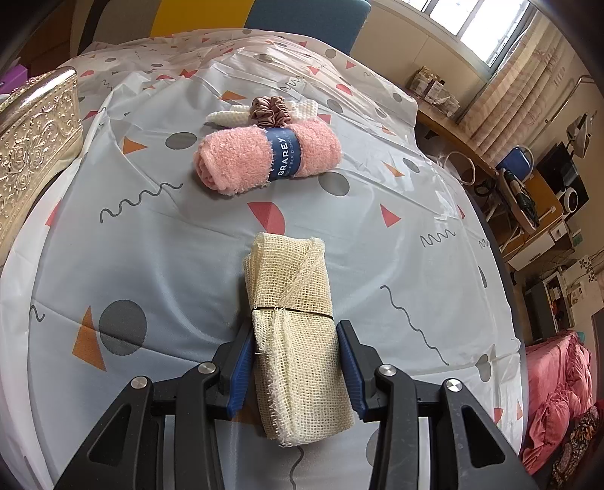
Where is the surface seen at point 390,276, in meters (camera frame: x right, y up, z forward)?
(0.074, -0.010, 0.171)

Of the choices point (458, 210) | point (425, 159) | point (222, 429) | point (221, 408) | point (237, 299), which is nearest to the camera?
point (221, 408)

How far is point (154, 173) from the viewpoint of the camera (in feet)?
0.49

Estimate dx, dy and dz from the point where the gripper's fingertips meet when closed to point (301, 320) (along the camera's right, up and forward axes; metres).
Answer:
(0.001, 0.010, -0.024)

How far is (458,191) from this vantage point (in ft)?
1.04

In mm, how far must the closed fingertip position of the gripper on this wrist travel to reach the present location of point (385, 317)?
65

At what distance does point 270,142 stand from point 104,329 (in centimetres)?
16.2

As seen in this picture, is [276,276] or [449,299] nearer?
[276,276]

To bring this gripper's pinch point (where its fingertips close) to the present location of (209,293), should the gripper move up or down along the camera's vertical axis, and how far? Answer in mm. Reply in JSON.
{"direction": "up", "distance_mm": 20}

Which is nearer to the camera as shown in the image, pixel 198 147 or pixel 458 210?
pixel 198 147

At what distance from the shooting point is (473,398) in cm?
5.4

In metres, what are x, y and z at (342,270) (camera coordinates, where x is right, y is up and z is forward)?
(0.031, -0.005, 0.158)

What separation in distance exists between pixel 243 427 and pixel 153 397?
0.05m

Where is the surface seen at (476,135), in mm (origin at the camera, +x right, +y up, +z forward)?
(934, 667, 790)

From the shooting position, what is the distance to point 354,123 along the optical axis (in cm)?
29.3

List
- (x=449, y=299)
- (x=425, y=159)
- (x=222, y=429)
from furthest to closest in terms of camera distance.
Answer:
(x=425, y=159) → (x=449, y=299) → (x=222, y=429)

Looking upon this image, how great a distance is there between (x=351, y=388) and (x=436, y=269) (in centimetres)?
16.7

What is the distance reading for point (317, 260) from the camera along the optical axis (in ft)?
0.39

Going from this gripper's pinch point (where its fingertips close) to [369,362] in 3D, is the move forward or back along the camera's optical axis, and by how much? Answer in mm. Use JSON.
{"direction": "back", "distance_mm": 46}

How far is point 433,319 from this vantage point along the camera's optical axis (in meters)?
0.16

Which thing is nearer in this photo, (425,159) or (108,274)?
(108,274)

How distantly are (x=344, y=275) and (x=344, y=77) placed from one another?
560 mm

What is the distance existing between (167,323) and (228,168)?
0.10 m

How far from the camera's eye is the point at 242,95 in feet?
0.75

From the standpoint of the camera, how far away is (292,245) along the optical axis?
0.12 m

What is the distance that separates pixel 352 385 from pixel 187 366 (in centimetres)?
7.9

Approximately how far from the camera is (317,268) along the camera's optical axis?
0.12m
